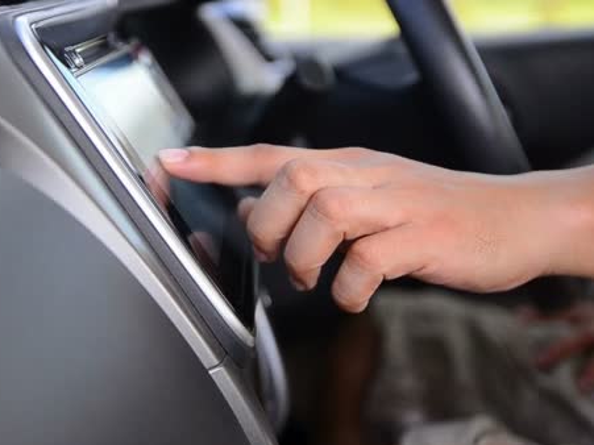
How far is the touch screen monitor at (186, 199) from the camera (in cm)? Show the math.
Edges: (83, 73), (253, 329)
Physical size ≈ 16.4 cm
Size in pixels = √((253 - 83)² + (329 - 73)²) = 307 px
Focal length ≈ 960 px
Distance = focal length · physical size / size in pixels = 960 · 16.4 / 307 = 51.3 cm
